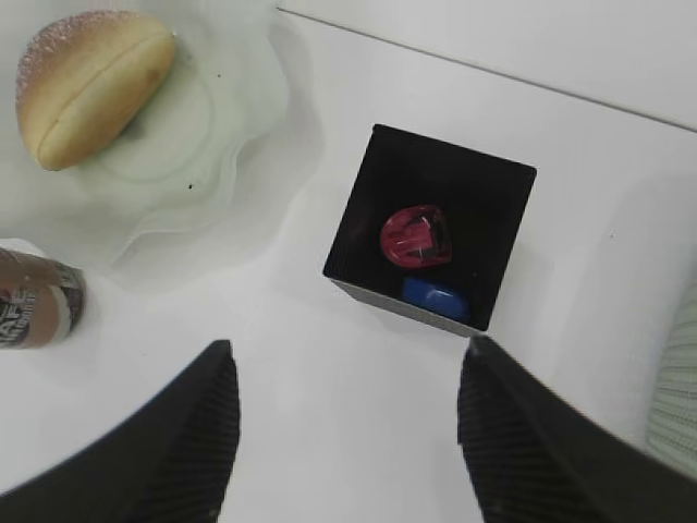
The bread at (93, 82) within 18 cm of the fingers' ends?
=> no
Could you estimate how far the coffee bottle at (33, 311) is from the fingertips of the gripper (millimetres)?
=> roughly 261 mm
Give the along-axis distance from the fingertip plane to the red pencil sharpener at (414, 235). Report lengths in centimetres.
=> roughly 17.0 cm
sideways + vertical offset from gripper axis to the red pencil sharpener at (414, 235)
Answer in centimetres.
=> right by 4.1 cm, down by 4.7 cm
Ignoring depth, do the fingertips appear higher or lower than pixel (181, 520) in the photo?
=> higher
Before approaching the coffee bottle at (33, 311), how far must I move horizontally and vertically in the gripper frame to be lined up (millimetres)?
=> left by 176 mm, down by 91 mm
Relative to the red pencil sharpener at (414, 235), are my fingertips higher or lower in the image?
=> lower
